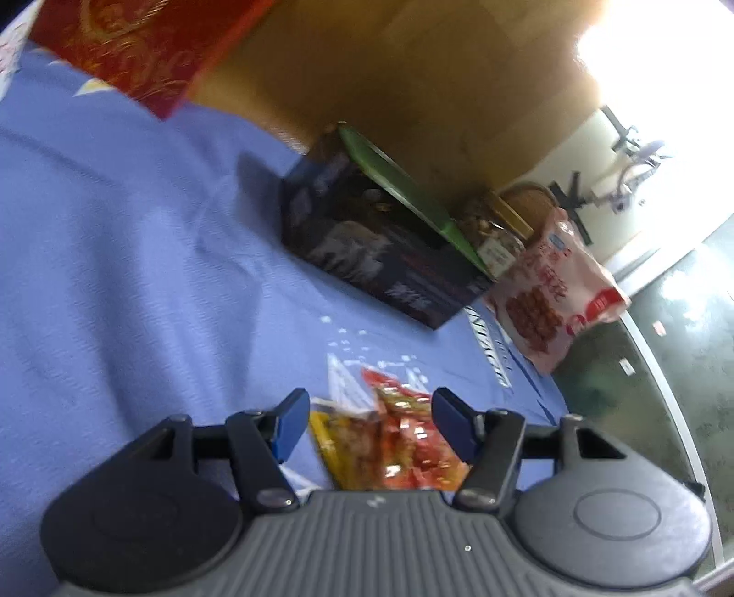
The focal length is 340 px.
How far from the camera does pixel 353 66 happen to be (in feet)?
1.018

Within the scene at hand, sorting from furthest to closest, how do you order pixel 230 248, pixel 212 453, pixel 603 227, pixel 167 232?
pixel 603 227 > pixel 230 248 > pixel 167 232 > pixel 212 453

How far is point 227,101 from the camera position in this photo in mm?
298

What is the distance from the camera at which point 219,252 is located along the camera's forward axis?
0.179 metres

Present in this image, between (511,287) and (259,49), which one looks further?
(511,287)

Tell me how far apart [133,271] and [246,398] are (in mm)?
79

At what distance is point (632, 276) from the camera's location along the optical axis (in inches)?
24.98

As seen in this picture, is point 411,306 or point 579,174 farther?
point 579,174

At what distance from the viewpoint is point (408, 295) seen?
0.306 meters

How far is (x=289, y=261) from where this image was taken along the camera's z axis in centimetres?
22.9

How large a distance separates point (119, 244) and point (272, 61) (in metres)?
0.295

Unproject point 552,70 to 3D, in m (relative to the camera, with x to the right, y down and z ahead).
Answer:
(0.232, -0.321, 0.316)

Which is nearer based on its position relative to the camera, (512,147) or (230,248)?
(230,248)

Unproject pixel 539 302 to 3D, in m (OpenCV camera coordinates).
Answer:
(0.276, -0.023, 0.531)

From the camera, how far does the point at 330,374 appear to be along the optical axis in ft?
0.651

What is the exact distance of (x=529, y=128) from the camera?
38.7 cm

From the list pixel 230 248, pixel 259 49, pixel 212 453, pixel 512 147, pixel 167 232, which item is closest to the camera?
pixel 212 453

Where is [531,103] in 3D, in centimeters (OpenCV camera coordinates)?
(20.7, -28.3, 35.6)

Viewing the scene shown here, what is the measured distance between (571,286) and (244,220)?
517mm

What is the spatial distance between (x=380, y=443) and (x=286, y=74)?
1.234ft

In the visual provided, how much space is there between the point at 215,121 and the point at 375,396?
286 mm

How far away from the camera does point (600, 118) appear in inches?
15.50

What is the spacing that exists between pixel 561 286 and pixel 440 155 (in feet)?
0.966
